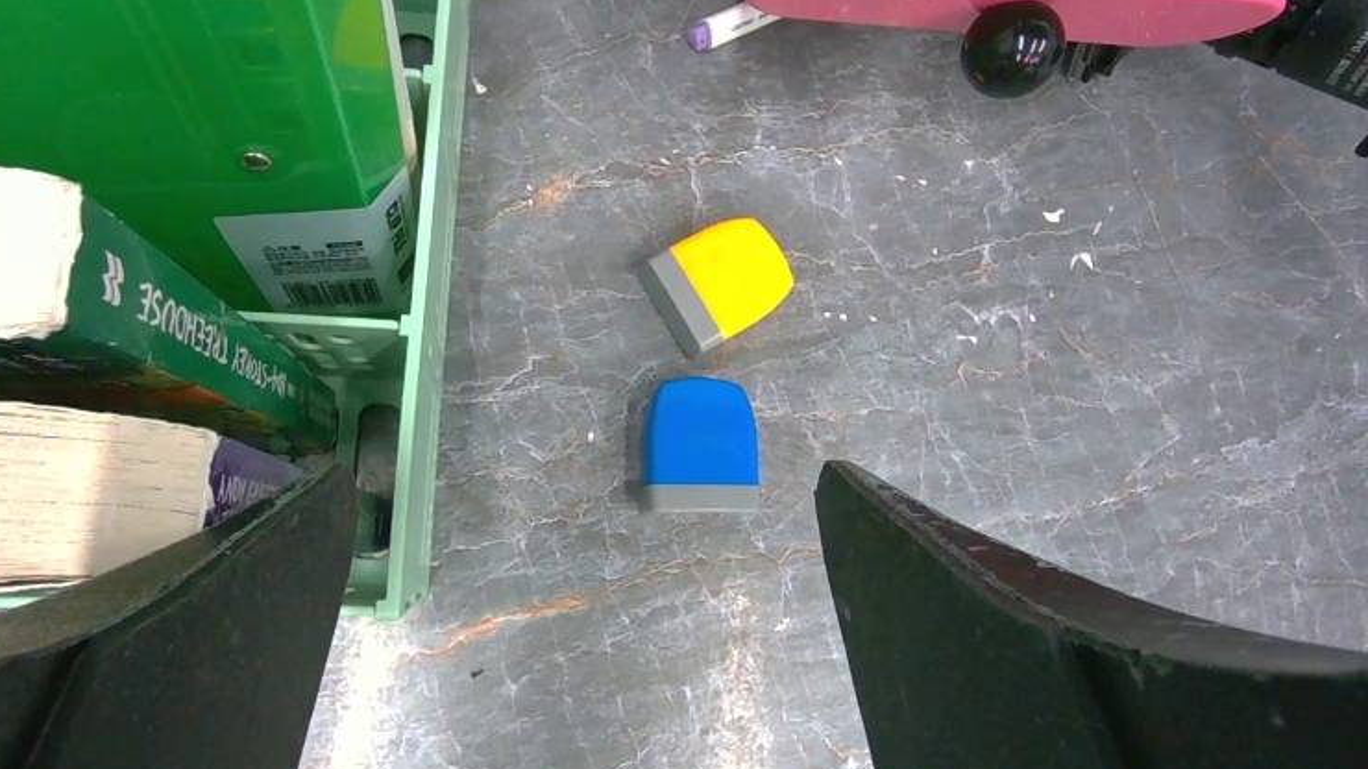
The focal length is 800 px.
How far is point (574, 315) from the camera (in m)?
0.329
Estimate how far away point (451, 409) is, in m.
0.316
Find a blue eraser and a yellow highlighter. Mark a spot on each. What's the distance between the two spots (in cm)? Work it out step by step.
Blue eraser: pixel (701, 427), depth ≈ 30.5 cm
Yellow highlighter: pixel (718, 280), depth ≈ 31.7 cm
Gap across the image ≈ 5.8 cm
Depth gap = 31.7 - 30.5 = 1.2 cm
Distance = √(gap across the image² + depth gap²) = √(5.8² + 1.2²) = 5.9 cm
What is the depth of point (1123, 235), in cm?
37.1
